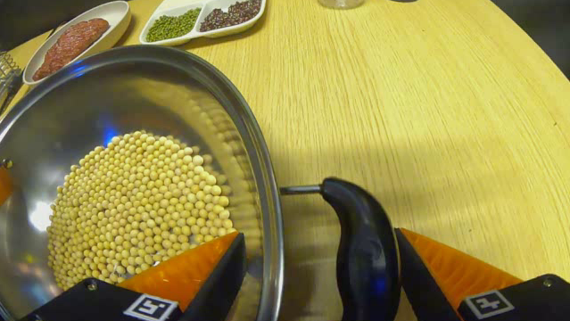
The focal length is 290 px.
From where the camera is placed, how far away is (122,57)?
0.541 ft

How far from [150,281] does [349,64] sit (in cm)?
22.9

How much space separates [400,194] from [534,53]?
0.847ft

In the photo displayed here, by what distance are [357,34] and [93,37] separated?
384 mm

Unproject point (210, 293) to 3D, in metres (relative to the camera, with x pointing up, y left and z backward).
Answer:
(-0.059, 0.029, -0.097)

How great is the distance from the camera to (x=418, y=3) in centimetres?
27.2

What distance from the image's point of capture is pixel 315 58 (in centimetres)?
24.0

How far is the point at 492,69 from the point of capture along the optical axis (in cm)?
20.3

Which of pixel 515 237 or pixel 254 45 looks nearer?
pixel 515 237

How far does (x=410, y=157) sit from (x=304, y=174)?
0.235 feet

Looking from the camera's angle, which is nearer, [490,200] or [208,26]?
[490,200]

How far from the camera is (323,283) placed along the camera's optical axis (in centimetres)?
14.8

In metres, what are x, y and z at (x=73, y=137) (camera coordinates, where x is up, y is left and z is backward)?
(0.014, 0.191, -0.204)

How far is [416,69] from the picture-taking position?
0.710 ft

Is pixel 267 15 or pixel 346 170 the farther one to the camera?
pixel 267 15

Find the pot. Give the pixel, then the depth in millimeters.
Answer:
(99, 104), 197 millimeters

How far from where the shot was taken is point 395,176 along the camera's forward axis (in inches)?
6.78

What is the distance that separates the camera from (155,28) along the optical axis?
0.982 feet
